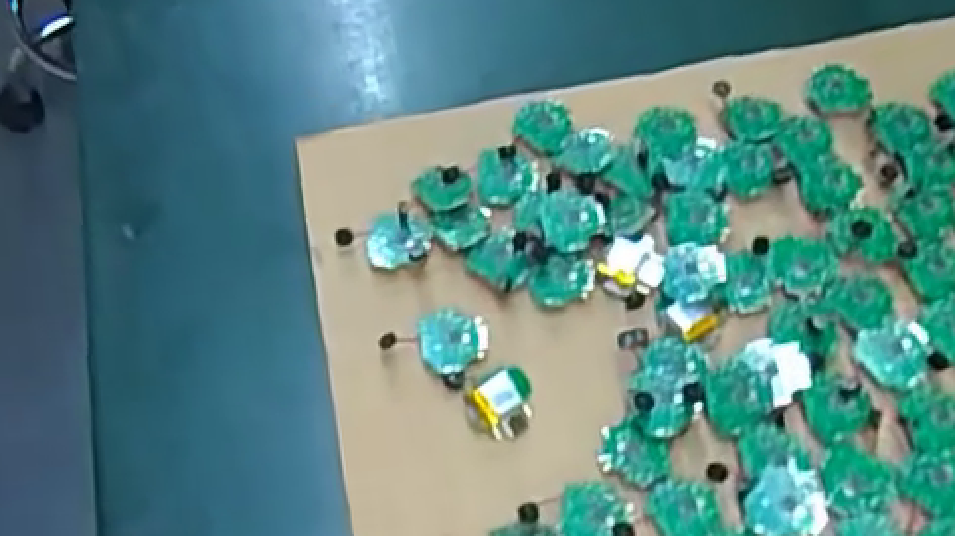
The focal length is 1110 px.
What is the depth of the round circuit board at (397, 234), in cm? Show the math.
Edge pixels: (364, 238), (431, 238)
Physical size ≈ 2.6 cm
Size in pixels = 431 − 364 = 67 px
Distance from the camera = focal length × physical size / size in pixels = 1110 × 2.6 / 67 = 43.1 cm
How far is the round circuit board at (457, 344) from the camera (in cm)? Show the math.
Edge pixels: (452, 307), (452, 382)
Physical size ≈ 2.7 cm
Size in pixels = 382 − 307 = 75 px
Distance from the camera = focal length × physical size / size in pixels = 1110 × 2.7 / 75 = 40.0 cm
